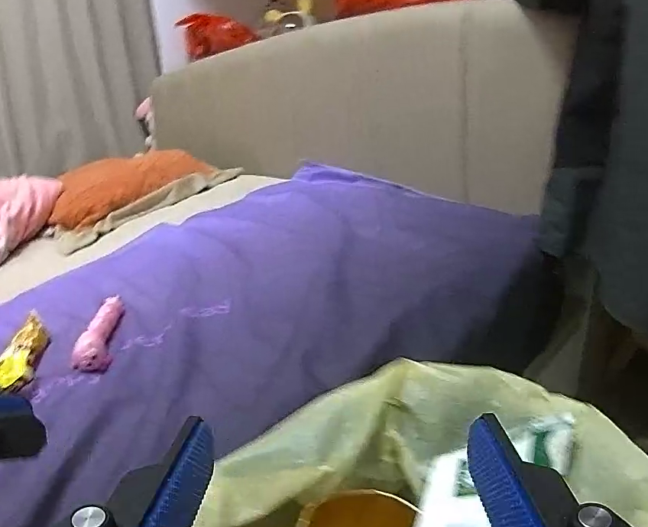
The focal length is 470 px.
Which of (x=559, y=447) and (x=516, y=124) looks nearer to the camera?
(x=559, y=447)

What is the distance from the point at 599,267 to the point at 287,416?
376 millimetres

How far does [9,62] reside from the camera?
170.4 centimetres

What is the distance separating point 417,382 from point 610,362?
3.155 ft

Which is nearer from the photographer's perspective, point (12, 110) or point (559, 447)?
point (559, 447)

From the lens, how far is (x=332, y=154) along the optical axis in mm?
949

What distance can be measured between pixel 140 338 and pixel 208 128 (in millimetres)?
959

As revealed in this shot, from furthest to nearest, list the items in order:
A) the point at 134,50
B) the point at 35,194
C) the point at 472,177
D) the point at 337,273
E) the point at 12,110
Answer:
the point at 134,50, the point at 12,110, the point at 35,194, the point at 472,177, the point at 337,273

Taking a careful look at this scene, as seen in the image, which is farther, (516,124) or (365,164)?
(365,164)

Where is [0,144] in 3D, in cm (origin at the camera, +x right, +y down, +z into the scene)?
(-150.2, -58.4, 177.6)

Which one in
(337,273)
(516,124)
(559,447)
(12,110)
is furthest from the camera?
(12,110)

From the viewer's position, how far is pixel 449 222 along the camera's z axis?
0.618m

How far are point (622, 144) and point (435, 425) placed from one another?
369 mm

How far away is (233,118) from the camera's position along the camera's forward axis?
1.189 m

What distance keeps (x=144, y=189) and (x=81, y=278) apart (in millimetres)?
373

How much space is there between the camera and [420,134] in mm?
768

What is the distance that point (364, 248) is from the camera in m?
0.582

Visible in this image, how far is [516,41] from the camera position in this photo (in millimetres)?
585

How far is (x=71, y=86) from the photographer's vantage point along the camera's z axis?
1.955 m

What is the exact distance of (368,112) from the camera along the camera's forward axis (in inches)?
33.05

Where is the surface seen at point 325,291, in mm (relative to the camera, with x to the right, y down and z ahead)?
(2, 28, 489)

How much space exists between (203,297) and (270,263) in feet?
0.324

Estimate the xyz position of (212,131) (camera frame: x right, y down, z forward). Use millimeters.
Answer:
(-315, -378, 1283)
